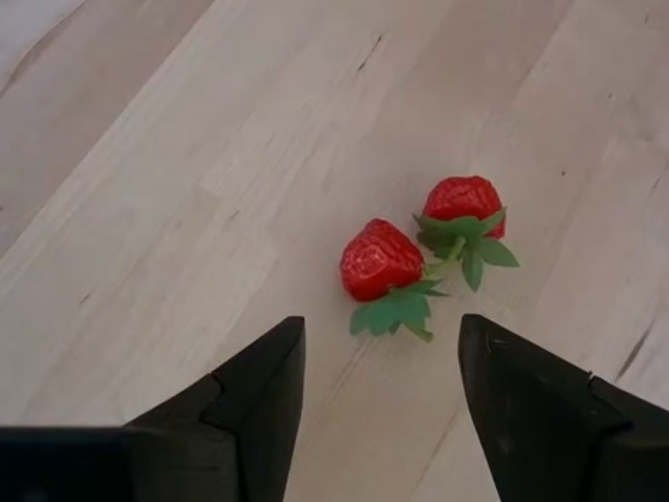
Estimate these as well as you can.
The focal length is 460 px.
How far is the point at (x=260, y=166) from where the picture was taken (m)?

0.195

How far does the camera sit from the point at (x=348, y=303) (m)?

0.186

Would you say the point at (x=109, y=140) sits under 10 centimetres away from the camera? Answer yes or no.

no

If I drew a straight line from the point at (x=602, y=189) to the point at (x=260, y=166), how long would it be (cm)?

14.9

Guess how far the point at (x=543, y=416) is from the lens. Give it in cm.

6.4

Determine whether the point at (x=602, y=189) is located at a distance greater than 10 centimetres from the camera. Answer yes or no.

yes

